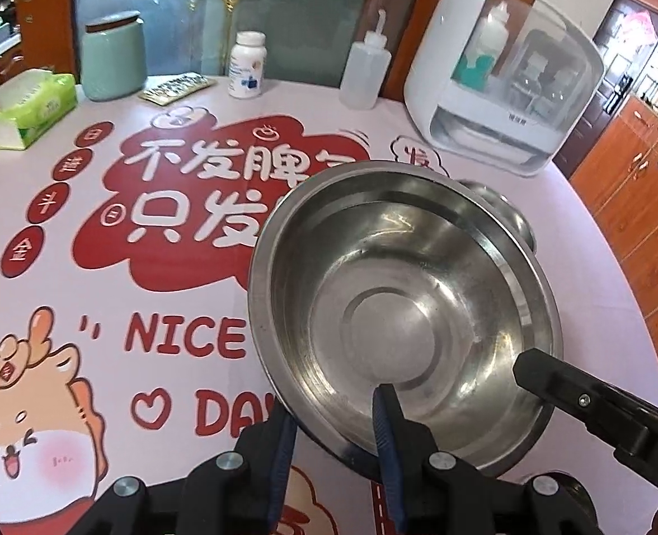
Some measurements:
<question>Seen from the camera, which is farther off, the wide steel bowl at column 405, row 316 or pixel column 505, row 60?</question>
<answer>pixel column 505, row 60</answer>
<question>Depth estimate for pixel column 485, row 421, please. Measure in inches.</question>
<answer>about 5 inches</answer>
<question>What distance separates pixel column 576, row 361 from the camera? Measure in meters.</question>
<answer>about 0.30 meters</answer>
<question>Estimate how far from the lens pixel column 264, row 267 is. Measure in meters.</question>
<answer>about 0.12 meters</answer>
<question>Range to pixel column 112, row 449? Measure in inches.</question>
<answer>about 7 inches</answer>
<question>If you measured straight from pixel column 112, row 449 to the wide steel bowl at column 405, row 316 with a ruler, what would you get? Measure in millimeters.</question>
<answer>about 207 millimeters</answer>
